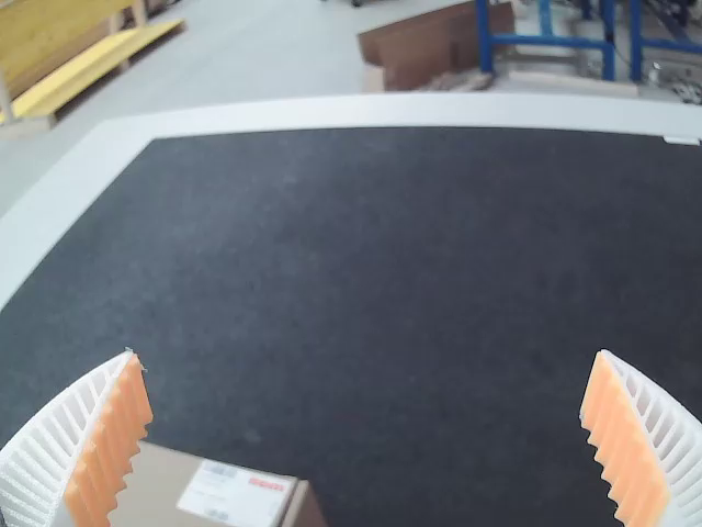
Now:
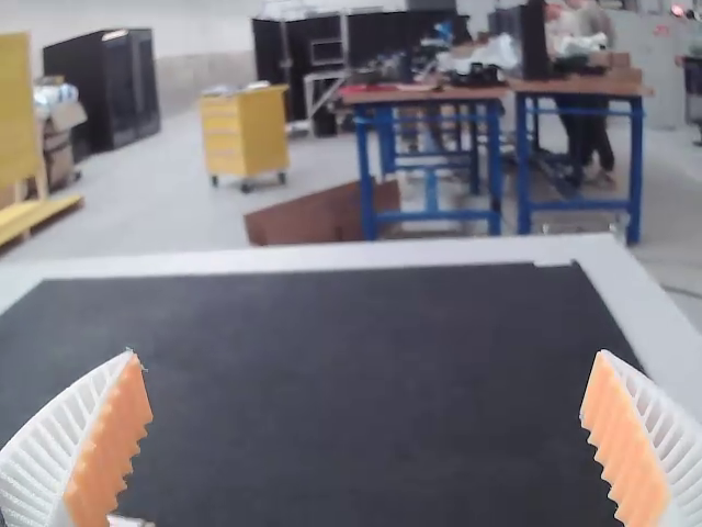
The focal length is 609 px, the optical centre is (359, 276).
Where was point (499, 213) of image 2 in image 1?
[613, 44]
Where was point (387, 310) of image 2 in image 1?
[525, 180]
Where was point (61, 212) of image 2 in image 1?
[161, 37]
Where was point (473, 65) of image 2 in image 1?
out of view
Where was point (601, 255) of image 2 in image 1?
out of view
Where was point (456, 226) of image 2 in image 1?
[571, 53]
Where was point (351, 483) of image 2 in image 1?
[493, 396]
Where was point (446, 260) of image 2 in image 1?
[579, 123]
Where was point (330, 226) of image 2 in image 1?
[446, 45]
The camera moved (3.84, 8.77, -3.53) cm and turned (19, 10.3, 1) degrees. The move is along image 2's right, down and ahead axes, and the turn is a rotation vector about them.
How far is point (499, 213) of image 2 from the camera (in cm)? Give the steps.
Match in image 1: (613, 44)
Lens distortion: too large to triangulate
Estimated depth ≈ 334.9 cm
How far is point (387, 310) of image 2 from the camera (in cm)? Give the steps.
Match in image 1: (525, 180)
Lens distortion: too large to triangulate
Estimated depth ≈ 83.6 cm
